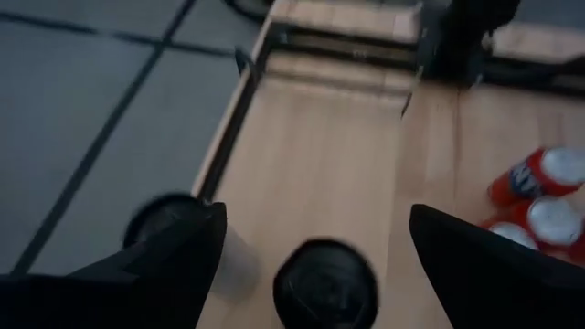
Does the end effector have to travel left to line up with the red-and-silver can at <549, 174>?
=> No
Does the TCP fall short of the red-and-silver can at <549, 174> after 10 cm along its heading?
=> Yes
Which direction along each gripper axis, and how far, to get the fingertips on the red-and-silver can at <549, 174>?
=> Right: 30.6 cm, down: 7.6 cm and forward: 24.4 cm
